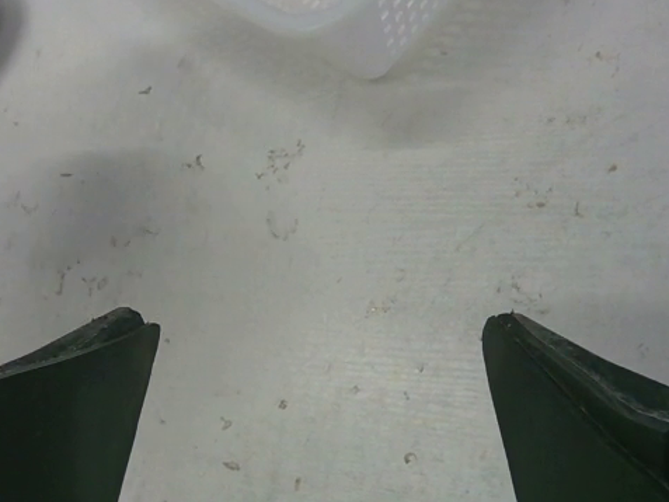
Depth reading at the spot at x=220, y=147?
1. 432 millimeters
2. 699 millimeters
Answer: 1
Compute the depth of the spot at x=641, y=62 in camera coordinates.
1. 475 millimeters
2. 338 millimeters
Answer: 2
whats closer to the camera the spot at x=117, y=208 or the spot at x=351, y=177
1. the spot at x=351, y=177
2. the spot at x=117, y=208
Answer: 1
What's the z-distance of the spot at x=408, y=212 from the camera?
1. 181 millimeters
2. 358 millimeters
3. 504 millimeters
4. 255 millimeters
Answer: 2
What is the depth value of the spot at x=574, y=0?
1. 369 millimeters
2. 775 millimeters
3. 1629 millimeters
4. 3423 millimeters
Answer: 1
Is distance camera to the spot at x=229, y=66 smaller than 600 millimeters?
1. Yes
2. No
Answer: 1
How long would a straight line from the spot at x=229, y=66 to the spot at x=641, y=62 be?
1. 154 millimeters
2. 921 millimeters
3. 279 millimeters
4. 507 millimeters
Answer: 3
